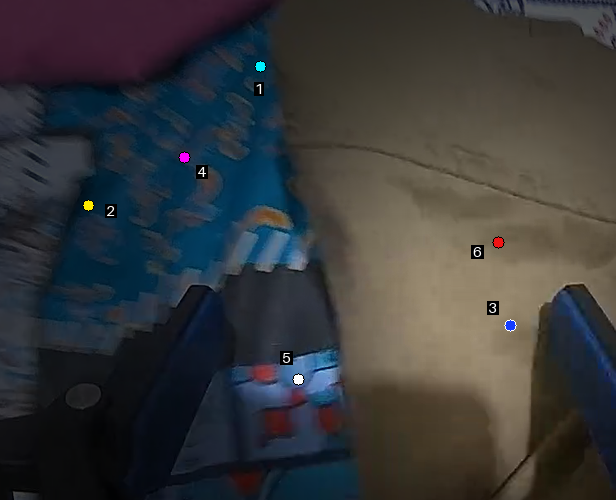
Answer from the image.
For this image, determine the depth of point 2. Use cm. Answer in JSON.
{"result_cm": 22.9}
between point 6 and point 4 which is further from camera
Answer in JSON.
{"result": "point 4"}
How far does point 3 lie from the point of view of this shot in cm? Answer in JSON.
{"result_cm": 11.5}
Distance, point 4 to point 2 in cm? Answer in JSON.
{"result_cm": 6.6}
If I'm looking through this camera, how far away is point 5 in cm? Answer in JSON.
{"result_cm": 13.9}
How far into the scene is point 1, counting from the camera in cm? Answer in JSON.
{"result_cm": 20.8}
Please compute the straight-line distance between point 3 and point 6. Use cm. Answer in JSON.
{"result_cm": 2.2}
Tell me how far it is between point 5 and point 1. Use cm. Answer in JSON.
{"result_cm": 13.4}
